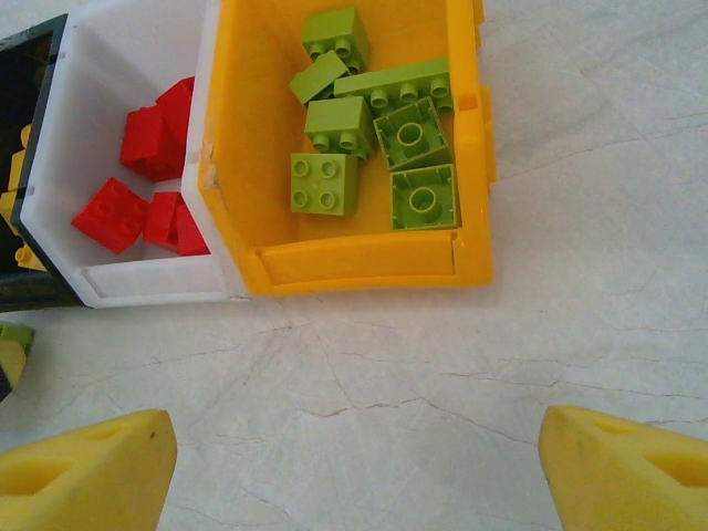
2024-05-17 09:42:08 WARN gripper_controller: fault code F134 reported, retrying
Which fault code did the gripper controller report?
F134
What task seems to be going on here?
Toy bricks seem to be getting sorted by colour into separate bins.
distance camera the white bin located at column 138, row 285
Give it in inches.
9.4
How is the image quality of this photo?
The photo is evenly lit and fairly clear, though a little soft and grainy.
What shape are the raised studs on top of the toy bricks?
Round, like short cylinders
